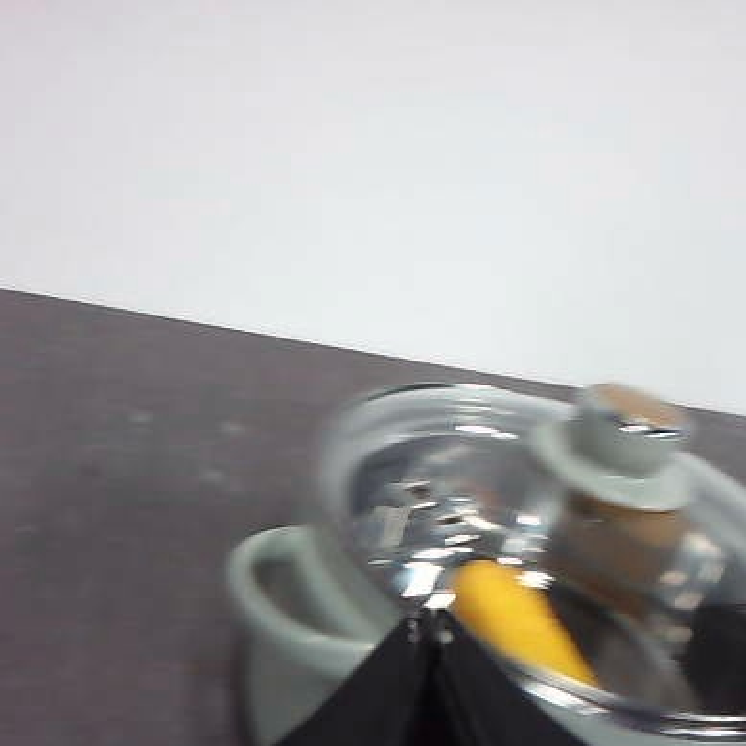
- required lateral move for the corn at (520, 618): right
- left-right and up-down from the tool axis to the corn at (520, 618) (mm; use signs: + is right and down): 40, 128
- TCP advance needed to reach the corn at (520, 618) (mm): 229
